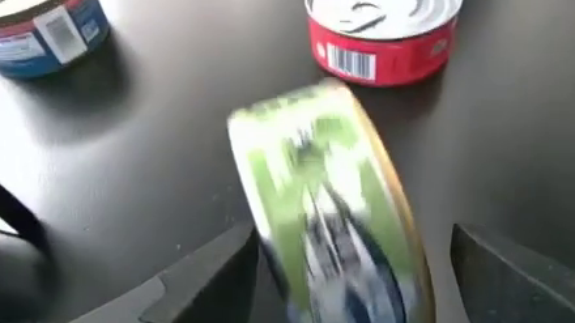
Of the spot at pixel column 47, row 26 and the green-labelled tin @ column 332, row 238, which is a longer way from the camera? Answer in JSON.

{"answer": "spot at pixel column 47, row 26"}

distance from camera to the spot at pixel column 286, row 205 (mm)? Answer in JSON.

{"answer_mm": 92}

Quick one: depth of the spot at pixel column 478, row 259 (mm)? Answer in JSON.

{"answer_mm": 87}

